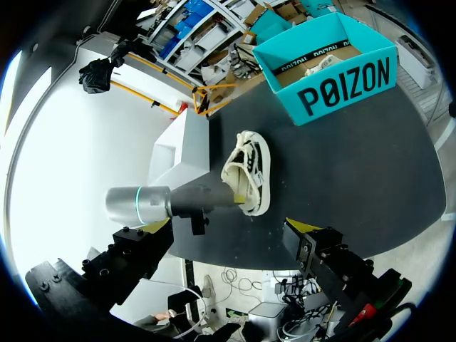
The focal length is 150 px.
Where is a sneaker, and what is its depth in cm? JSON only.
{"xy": [246, 169], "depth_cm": 37.6}
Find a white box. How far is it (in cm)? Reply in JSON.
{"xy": [209, 42], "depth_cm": 148.3}
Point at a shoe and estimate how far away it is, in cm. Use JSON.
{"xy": [208, 291], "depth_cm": 133.6}
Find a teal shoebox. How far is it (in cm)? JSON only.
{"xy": [311, 103], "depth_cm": 31.2}
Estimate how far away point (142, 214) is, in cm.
30.9
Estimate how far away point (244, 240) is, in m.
0.421
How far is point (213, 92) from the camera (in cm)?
219.7
